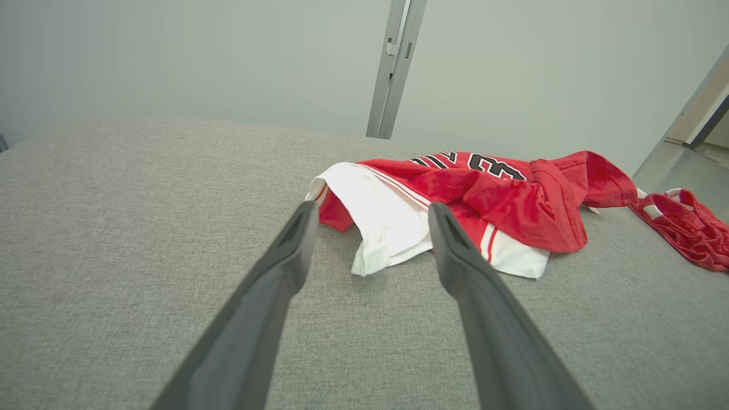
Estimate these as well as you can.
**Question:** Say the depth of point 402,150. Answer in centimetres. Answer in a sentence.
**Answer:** Point 402,150 sits 44.8 centimetres from the camera.

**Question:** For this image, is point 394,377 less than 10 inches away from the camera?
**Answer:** Yes

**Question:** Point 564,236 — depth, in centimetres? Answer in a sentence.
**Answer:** Point 564,236 lies at roughly 27.3 centimetres from the camera.

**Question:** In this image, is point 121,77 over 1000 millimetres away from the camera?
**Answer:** No

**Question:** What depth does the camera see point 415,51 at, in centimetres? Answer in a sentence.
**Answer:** The depth of point 415,51 is 68.3 centimetres.

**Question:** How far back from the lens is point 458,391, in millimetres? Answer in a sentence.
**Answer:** Seen from the camera, point 458,391 lies at a depth of 177 millimetres.

